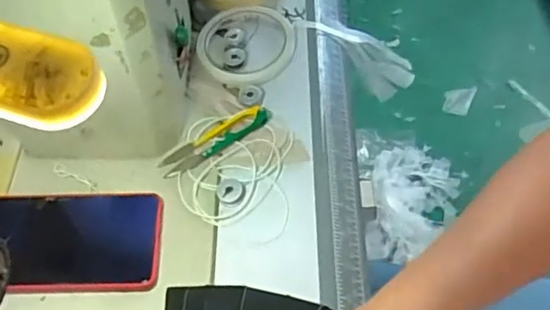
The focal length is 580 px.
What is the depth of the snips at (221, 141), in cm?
50.6
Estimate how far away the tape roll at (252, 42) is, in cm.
56.8
